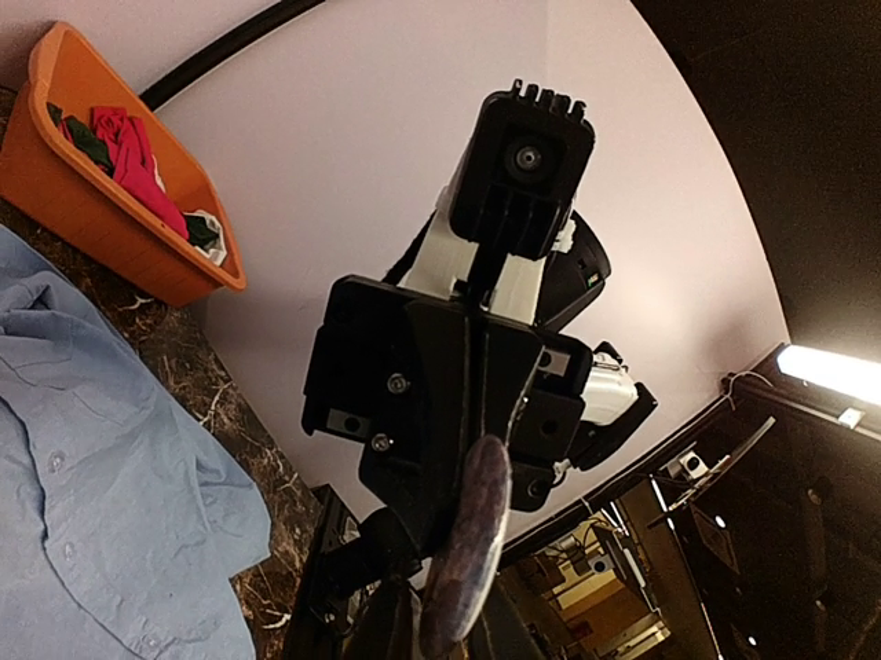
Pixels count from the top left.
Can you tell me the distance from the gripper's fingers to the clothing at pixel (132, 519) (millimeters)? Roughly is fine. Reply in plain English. Measured from the fingertips, the clothing at pixel (132, 519) is 297 millimeters away.
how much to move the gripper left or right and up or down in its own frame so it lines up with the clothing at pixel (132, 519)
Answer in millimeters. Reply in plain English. The in-plane displacement from the gripper axis to the clothing at pixel (132, 519) amounts to 218 millimeters to the left and 150 millimeters down.
